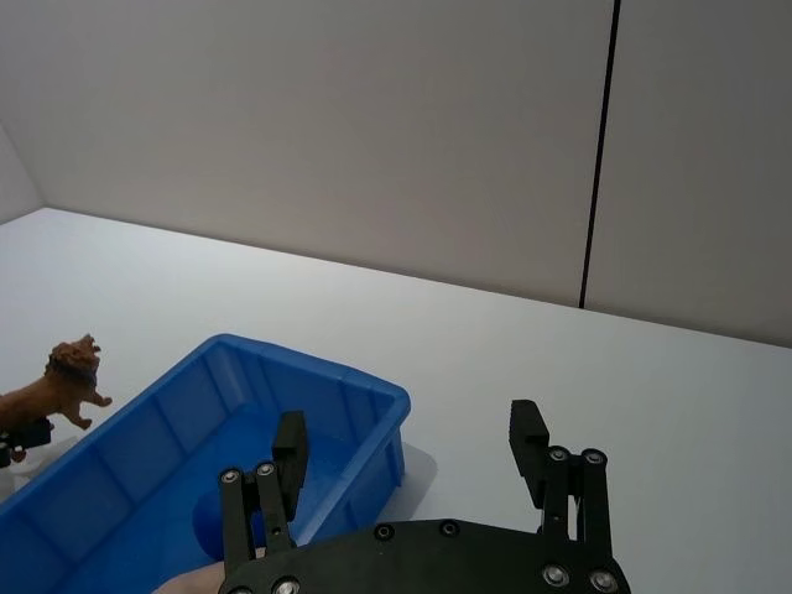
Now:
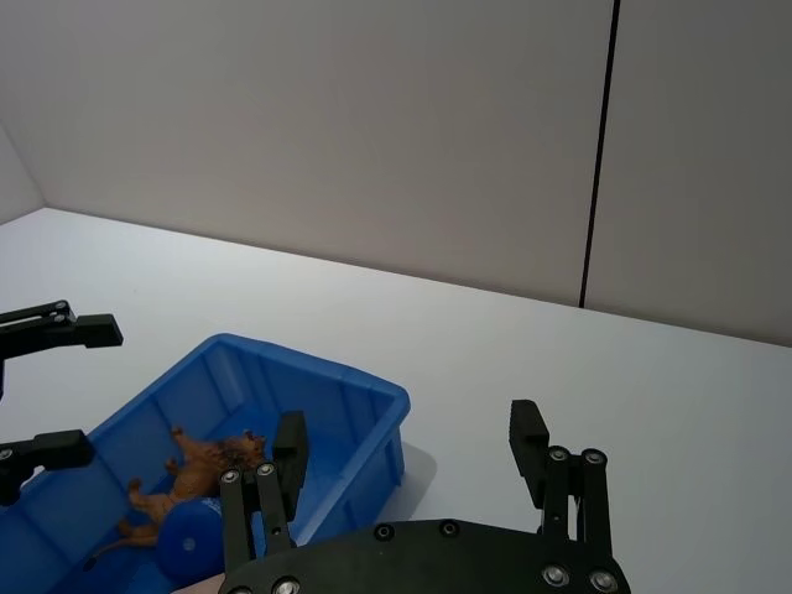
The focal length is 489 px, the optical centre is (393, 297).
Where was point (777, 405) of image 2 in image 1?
[776, 405]
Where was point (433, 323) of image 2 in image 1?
[433, 324]
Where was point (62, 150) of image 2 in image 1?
[62, 150]
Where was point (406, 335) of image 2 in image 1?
[406, 336]
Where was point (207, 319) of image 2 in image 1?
[207, 320]
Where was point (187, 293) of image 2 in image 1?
[187, 294]
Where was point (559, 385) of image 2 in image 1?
[559, 385]
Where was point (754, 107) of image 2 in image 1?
[752, 109]
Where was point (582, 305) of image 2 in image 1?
[581, 305]
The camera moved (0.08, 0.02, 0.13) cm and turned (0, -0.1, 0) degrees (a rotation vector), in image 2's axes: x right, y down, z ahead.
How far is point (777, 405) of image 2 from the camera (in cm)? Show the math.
In image 1: (776, 405)
Lens distortion: small
Corrected for the turn = (776, 405) rotated by (0, 0.1, 0) degrees = (777, 405)
Disparity in x = 777 − 777 = 0 px, too small to triangulate
Depth ≈ 35.1 cm
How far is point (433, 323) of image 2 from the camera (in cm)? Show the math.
In image 1: (433, 324)
Lens distortion: small
Corrected for the turn = (433, 324) rotated by (0, 0.1, 0) degrees = (434, 324)
Disparity in x = 434 − 433 = 1 px, too small to triangulate
Depth ≈ 48.0 cm
